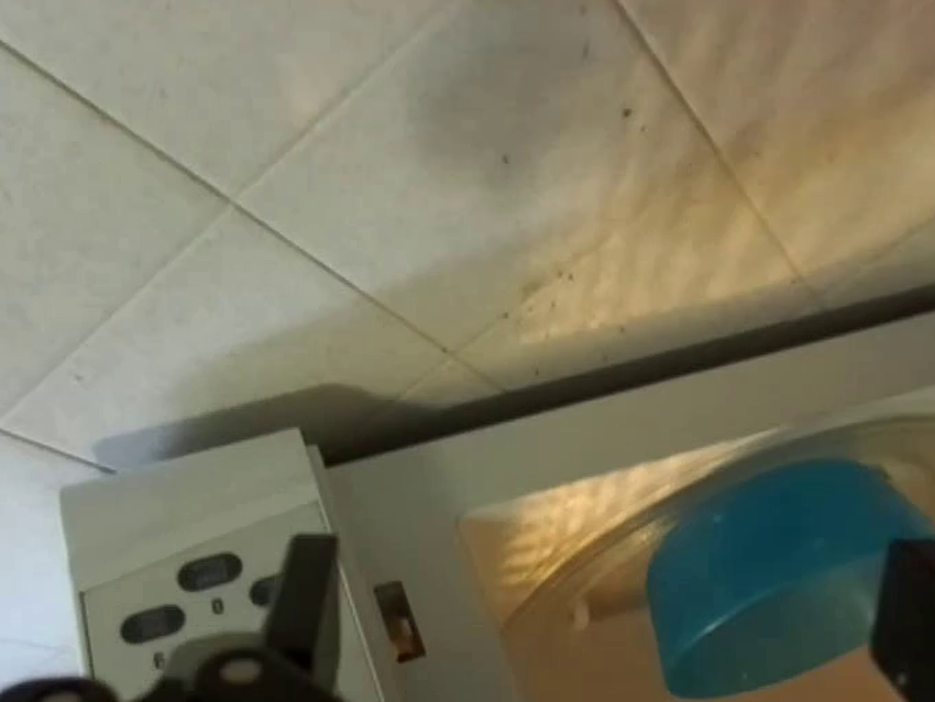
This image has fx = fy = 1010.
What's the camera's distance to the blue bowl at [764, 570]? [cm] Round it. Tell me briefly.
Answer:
From where the picture was taken, the blue bowl at [764, 570] is about 34 cm away.
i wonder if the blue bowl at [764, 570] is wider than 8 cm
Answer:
yes
